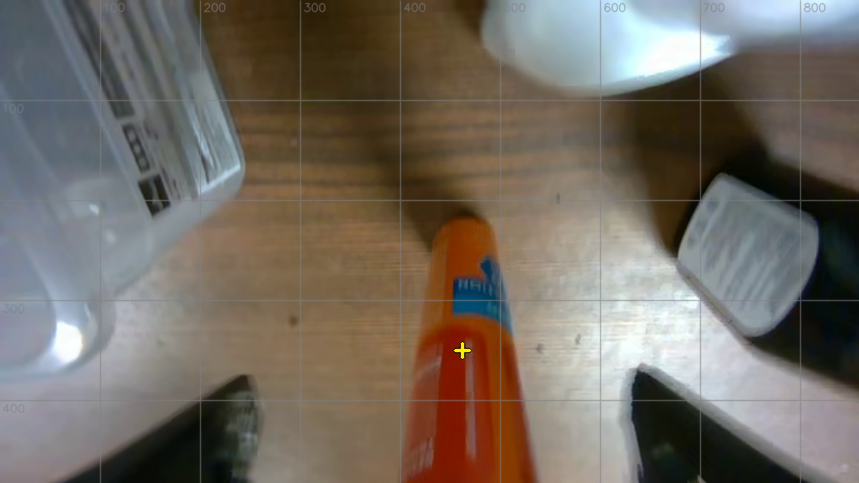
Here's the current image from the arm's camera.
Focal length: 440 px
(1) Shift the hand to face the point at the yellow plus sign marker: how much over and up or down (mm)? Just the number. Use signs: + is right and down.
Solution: +9, -6
